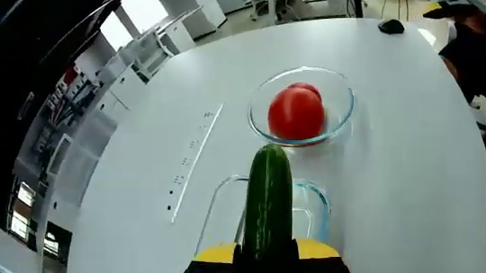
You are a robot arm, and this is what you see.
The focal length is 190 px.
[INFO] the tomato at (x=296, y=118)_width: 7.3 centimetres
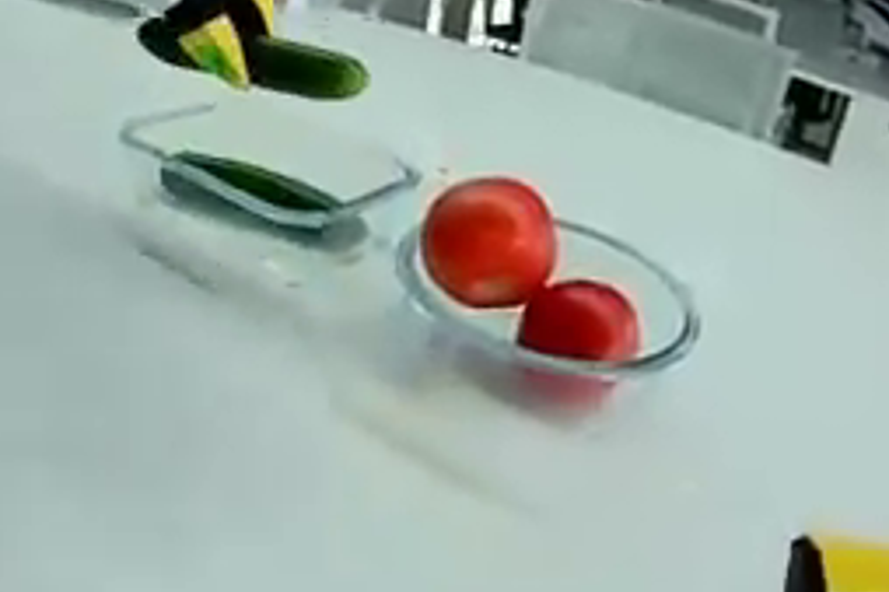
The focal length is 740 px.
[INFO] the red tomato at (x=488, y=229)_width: 7.3 centimetres
